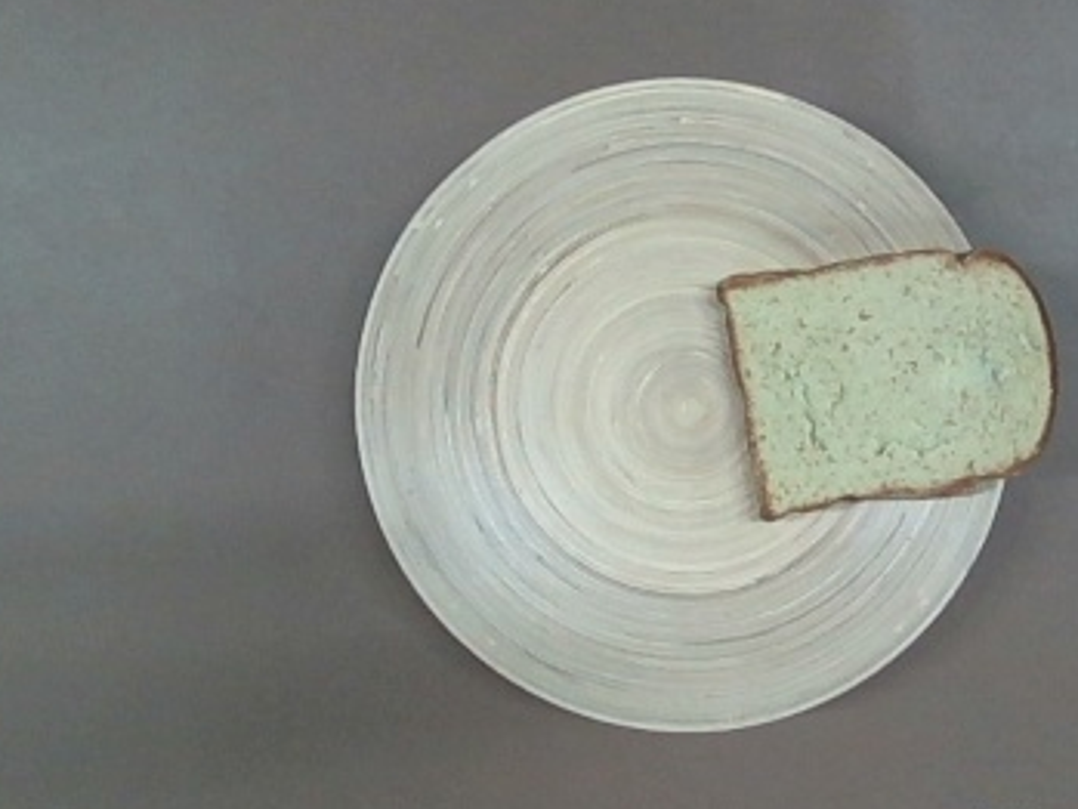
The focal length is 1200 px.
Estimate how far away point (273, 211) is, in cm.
58.7
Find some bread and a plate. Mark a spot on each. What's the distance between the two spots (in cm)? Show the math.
Bread: pixel (897, 368), depth ≈ 53.7 cm
Plate: pixel (554, 452), depth ≈ 57.9 cm
Gap in the image plane ≈ 16.3 cm
Depth gap = 57.9 - 53.7 = 4.2 cm
Distance = sqrt(gap in the image plane^2 + depth gap^2) = sqrt(16.3^2 + 4.2^2) = 16.8 cm
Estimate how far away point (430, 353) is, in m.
0.562
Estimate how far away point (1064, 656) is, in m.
0.590
